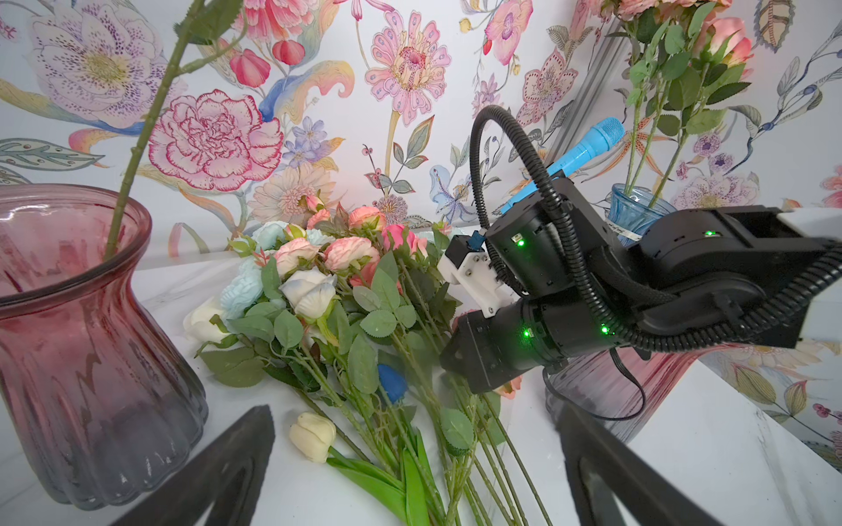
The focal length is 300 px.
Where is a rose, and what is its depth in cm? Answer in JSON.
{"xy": [308, 289], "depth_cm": 33.1}
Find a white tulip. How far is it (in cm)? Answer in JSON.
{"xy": [200, 329], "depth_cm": 32.4}
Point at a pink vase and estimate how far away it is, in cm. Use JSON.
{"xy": [103, 393], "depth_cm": 18.3}
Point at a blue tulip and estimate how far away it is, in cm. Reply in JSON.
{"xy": [393, 382], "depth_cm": 33.3}
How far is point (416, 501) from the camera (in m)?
0.252
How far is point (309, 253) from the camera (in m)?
0.380
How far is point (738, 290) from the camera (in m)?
0.153
